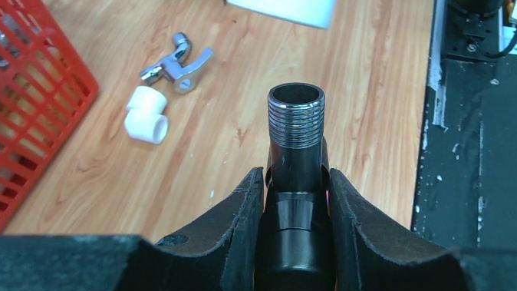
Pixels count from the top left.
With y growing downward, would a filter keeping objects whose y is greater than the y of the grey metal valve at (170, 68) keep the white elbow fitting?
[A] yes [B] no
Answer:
[A] yes
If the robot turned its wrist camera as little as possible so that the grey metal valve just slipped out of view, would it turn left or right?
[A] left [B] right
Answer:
[B] right
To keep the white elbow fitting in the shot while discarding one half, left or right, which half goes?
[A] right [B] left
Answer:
[A] right
